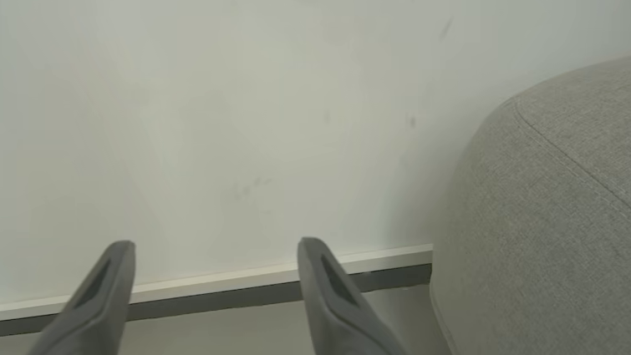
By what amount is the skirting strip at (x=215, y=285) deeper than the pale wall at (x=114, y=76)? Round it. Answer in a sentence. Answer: My estimate is 18 cm.
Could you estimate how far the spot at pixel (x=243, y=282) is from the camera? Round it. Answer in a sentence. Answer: I'd estimate 57 cm.
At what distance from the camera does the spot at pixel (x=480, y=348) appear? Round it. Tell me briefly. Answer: Depth: 33 cm.
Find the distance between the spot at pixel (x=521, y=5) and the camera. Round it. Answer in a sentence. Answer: I'd say 43 cm.
